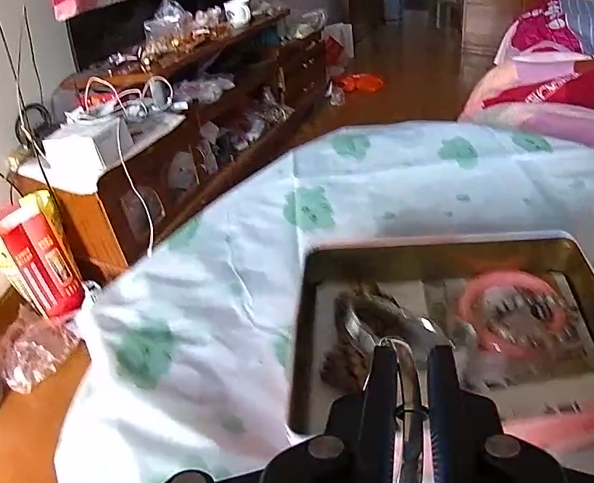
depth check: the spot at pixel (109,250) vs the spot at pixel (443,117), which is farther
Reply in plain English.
Comparing the spot at pixel (443,117) and the spot at pixel (109,250), the more distant object is the spot at pixel (443,117).
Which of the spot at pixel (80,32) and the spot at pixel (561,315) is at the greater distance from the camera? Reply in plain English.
Between the spot at pixel (80,32) and the spot at pixel (561,315), the object deeper in the scene is the spot at pixel (80,32).
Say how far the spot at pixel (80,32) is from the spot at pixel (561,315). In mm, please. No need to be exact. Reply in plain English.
Going straight from the spot at pixel (80,32) to the spot at pixel (561,315) covers 1437 mm.
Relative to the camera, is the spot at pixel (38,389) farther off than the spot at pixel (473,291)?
yes
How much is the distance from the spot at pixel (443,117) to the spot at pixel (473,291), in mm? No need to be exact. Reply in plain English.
Measured point to point, the spot at pixel (443,117) and the spot at pixel (473,291) are 1889 mm apart.
